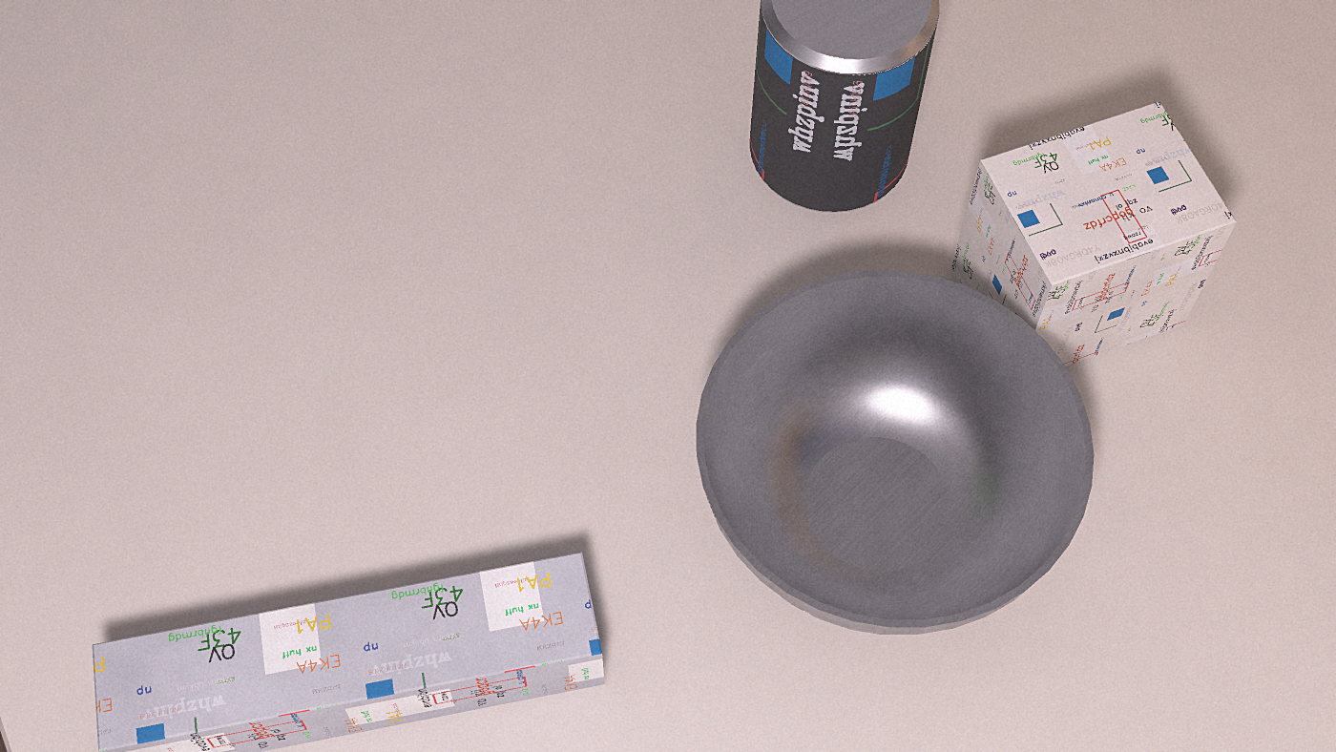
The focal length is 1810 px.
Estimate the distance from the camera to the spot at (510, 685). Measure in m.
0.697
Give me the depth of the spot at (949, 252). Measure in m.
0.816
Checking: how far is the bowl at (893, 451) from the box at (351, 662)? Measure in m.
0.242
The spot at (823, 66) is how far from the camera? Measure in m.
0.732
what is distance of the bowl at (893, 451) to the camera
Measure in m.
0.764
Along the viewing direction, how far away is the box at (351, 662)? Measure in m.
0.684
For this image, determine the depth of the can at (838, 97). Measure in m.
0.746
